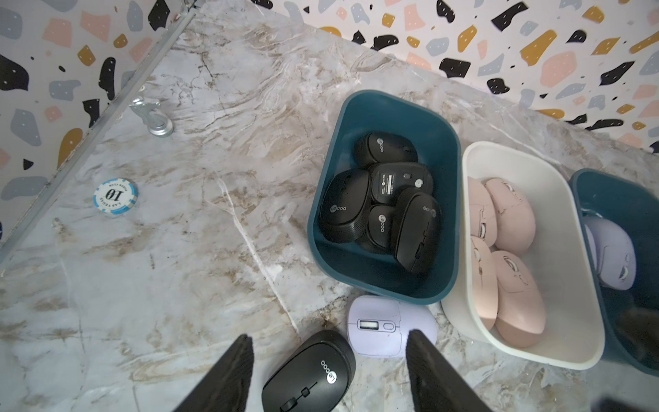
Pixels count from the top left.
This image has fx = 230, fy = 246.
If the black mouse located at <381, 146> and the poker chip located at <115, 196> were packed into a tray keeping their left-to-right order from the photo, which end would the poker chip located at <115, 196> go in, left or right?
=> left
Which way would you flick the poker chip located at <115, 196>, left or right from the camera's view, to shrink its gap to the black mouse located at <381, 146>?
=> right
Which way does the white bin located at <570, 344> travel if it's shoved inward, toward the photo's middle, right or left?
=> left
